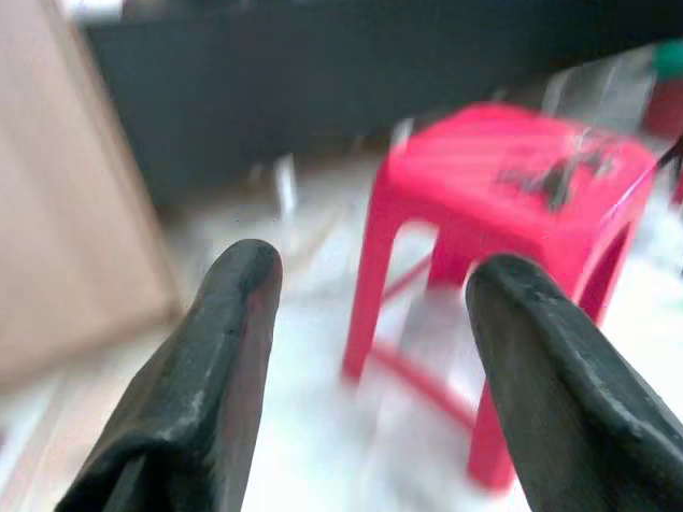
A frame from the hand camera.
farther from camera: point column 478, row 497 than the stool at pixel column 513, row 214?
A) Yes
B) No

A

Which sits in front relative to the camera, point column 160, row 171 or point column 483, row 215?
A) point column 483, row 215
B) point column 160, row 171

A

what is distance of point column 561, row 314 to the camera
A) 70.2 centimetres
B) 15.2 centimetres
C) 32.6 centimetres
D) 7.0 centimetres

D

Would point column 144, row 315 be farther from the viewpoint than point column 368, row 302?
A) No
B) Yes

B

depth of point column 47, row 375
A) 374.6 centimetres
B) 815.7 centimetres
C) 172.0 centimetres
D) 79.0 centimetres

D

